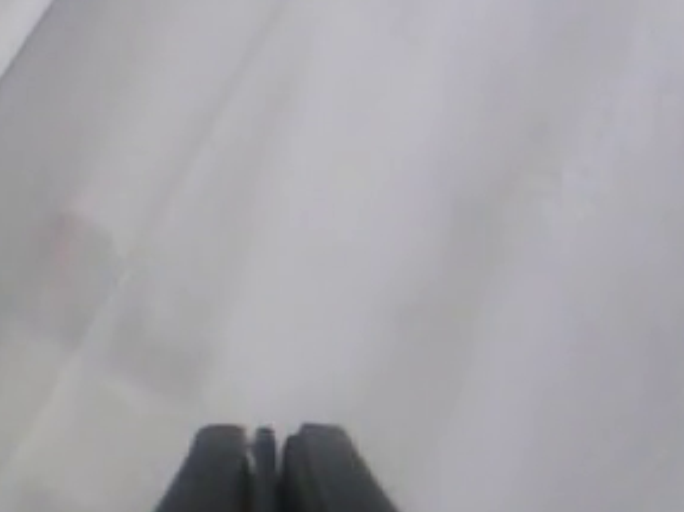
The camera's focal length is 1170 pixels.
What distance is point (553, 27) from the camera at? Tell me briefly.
73.7 cm or so.
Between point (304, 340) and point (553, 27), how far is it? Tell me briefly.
roughly 25.1 cm
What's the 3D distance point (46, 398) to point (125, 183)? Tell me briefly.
I get 12.8 cm.
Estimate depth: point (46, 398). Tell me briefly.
65.0 cm from the camera.
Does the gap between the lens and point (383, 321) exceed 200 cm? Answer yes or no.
no
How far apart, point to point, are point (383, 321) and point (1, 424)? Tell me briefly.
approx 22.7 cm
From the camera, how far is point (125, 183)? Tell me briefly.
Maybe 64.7 cm.
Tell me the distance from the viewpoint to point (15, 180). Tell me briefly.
Around 63.8 cm.
